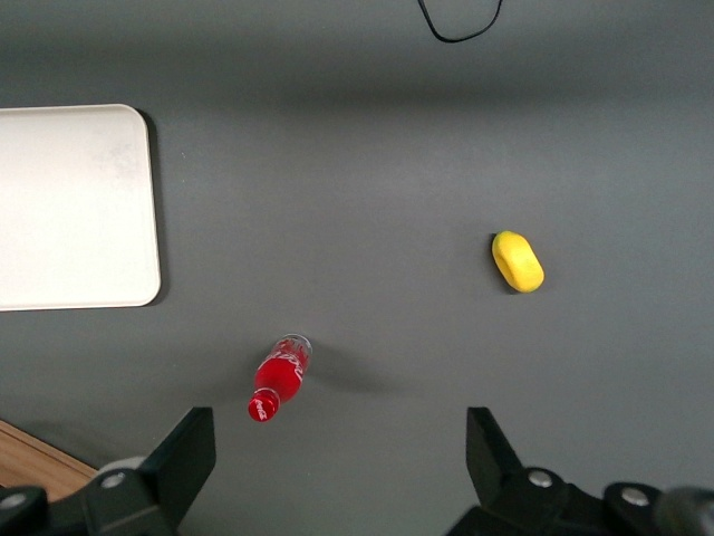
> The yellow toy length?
8.7cm
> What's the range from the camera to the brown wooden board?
57.8cm
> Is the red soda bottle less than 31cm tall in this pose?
yes
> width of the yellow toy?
4.9cm
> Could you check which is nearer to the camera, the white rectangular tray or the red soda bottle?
the red soda bottle
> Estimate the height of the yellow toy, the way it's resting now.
5.0cm
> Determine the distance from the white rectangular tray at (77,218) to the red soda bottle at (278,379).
37.4cm
